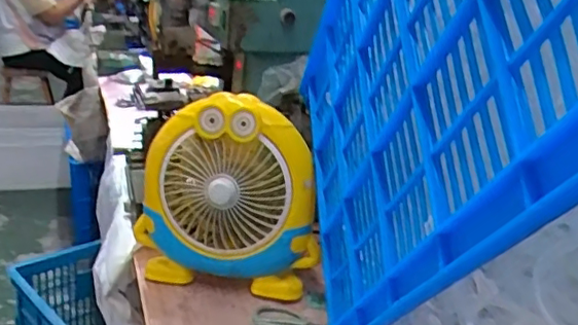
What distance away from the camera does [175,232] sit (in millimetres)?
867

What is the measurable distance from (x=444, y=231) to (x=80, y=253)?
1426 mm

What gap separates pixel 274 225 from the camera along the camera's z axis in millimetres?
861

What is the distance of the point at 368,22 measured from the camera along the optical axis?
1.865ft

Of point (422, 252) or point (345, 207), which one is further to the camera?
point (345, 207)

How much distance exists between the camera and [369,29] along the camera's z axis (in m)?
0.579

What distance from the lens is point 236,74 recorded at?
1.074 m

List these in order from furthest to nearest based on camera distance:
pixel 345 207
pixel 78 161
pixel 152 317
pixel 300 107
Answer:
pixel 78 161 > pixel 300 107 > pixel 152 317 > pixel 345 207

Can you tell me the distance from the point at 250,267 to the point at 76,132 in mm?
1446

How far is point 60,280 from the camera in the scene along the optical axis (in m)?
1.721

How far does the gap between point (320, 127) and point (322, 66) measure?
0.077 metres

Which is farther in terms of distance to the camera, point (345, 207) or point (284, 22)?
point (284, 22)

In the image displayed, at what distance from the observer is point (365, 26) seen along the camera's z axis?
572 millimetres

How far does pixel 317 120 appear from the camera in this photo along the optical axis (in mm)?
797

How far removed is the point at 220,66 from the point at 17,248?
1622mm

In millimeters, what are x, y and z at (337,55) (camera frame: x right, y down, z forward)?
(58, -127, 706)

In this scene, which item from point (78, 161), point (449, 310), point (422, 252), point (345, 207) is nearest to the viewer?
point (422, 252)

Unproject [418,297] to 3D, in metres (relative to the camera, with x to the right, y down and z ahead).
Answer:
(0.091, 0.095, 0.423)

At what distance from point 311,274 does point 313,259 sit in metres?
0.063

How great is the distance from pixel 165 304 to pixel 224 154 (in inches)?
8.87

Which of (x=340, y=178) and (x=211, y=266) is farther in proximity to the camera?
(x=211, y=266)

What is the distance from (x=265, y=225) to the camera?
34.14 inches

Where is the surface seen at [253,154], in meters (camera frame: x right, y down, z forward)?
(-0.049, -0.011, 0.833)
